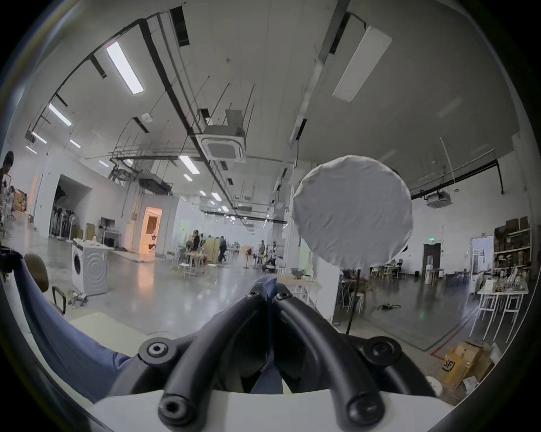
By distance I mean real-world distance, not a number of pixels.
Input: Determine the distance from pixel (332,238) to pixel (264,105).
Output: Roughly 4.47 metres.
Input: Now determine: pixel (332,238) or pixel (186,298), which is farther from the camera?
Output: Pixel (186,298).
Input: If you measured straight from pixel (186,298) to pixel (226,112) with a ruler, what would you get?
Output: Roughly 5.31 metres.
Input: Check: pixel (293,211) nearer than 0.71 metres to camera? Yes or no?
Output: No.
